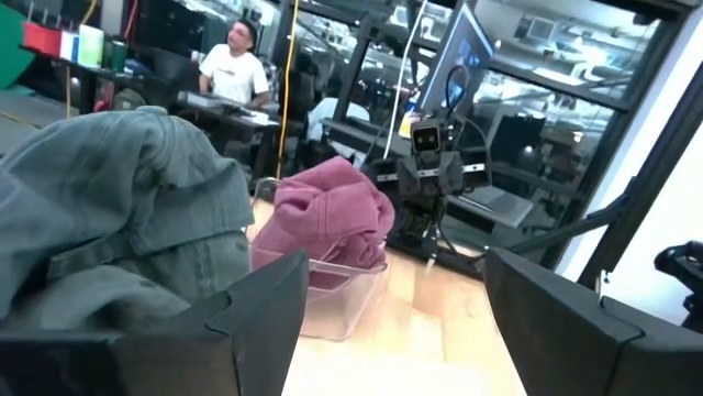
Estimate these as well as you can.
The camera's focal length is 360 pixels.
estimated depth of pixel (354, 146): 4.6 ft.
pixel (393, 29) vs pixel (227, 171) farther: Pixel (393, 29).
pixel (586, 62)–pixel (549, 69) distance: 1.0 ft.
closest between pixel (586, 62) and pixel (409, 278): Pixel (409, 278).
